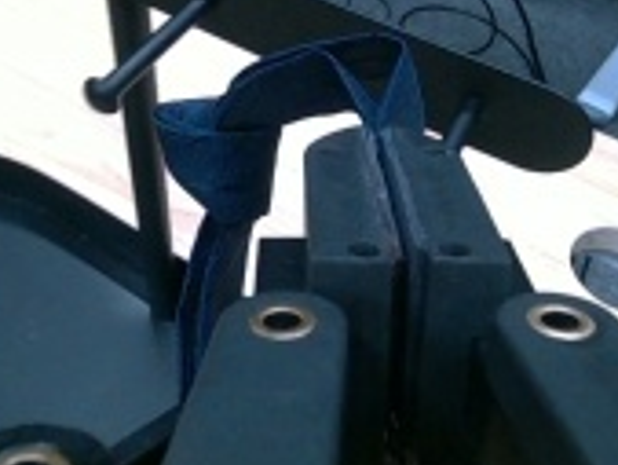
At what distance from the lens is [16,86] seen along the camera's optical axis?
1.385ft

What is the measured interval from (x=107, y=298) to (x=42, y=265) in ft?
0.11

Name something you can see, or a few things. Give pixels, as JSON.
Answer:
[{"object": "blue strap", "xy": [268, 122]}]

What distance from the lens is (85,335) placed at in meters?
0.33

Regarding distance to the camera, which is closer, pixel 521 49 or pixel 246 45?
pixel 246 45

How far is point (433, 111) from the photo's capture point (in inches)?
6.78

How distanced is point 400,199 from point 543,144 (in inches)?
3.36

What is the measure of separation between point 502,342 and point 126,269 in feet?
0.95

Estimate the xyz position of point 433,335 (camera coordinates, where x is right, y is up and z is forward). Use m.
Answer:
(0.012, -0.010, 0.081)

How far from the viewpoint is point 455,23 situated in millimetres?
1530

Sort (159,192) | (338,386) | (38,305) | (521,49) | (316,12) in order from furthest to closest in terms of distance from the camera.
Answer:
1. (521,49)
2. (38,305)
3. (159,192)
4. (316,12)
5. (338,386)

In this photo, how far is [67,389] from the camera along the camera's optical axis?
314 millimetres

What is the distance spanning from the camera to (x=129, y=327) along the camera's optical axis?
0.33 m

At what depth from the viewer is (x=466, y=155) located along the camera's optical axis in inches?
16.29

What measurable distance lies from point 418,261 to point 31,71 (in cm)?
39.6

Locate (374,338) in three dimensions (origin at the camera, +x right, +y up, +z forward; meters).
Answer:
(0.007, -0.011, 0.082)

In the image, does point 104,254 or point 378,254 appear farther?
point 104,254

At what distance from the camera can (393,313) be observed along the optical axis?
8.4cm
